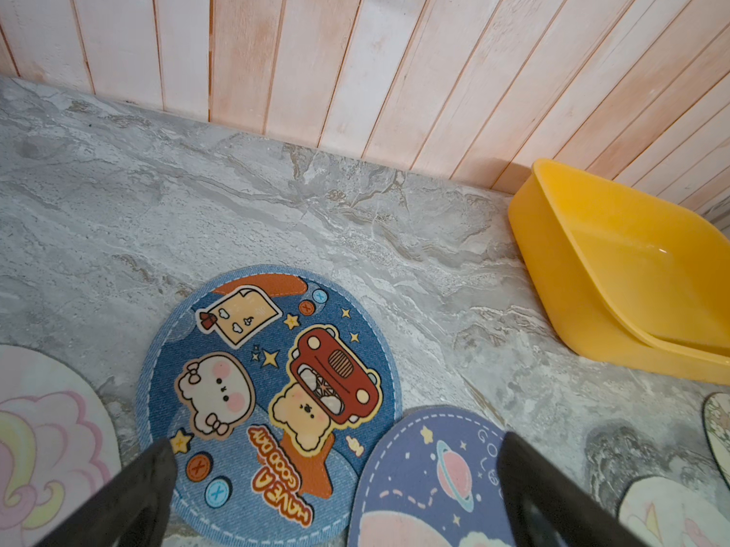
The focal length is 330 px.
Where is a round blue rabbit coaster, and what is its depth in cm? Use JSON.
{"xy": [269, 383], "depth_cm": 22.6}
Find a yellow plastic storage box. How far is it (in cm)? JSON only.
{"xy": [652, 294], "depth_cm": 44.1}
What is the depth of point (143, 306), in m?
0.229
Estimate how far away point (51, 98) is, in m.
0.313
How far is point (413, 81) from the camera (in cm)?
38.0
